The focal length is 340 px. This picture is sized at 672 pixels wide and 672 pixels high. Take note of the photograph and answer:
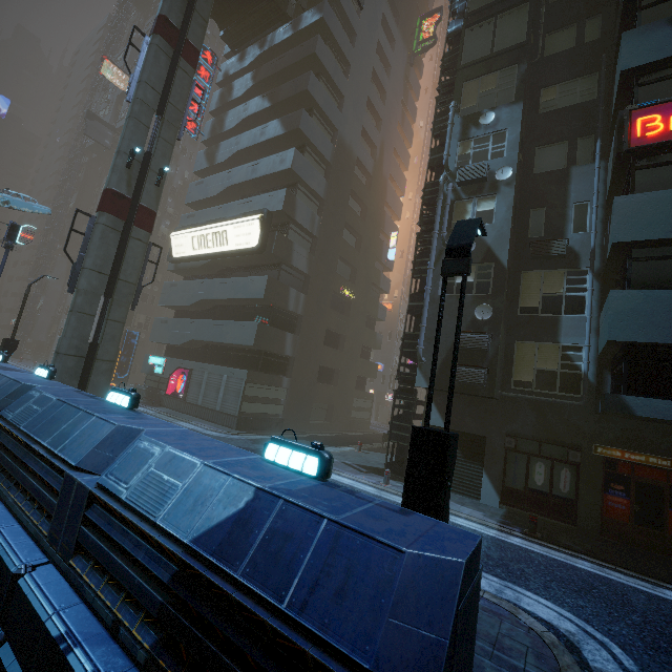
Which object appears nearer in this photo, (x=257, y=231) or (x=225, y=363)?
(x=257, y=231)

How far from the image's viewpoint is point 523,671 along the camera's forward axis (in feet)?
15.4

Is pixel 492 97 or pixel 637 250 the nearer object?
pixel 637 250

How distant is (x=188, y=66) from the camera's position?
1689cm

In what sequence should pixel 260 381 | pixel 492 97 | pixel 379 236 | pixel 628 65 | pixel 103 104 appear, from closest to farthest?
1. pixel 628 65
2. pixel 492 97
3. pixel 260 381
4. pixel 379 236
5. pixel 103 104

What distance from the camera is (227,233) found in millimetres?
23297

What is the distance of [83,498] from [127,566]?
165 centimetres

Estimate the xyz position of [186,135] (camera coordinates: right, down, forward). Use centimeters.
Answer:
(-2054, -2746, 4612)

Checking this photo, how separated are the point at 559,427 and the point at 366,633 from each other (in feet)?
40.1

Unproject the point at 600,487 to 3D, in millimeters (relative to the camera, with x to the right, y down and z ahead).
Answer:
(8836, 5077, 11242)

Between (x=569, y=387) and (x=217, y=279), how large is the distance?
69.7 feet

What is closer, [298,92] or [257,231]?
[257,231]

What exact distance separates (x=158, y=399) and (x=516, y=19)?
29.8m

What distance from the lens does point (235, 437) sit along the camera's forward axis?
58.1ft

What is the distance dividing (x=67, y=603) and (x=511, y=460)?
13529 mm

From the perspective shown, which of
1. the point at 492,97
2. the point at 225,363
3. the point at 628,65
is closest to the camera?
the point at 628,65

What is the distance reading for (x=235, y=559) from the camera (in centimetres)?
373

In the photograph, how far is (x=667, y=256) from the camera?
951 cm

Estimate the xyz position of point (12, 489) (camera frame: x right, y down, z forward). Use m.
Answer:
(-6.86, 3.26, 7.12)

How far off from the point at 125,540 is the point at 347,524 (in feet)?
10.8

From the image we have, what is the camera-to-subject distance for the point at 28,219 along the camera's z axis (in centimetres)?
6700

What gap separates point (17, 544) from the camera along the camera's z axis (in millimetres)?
5832

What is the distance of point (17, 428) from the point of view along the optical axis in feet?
26.2
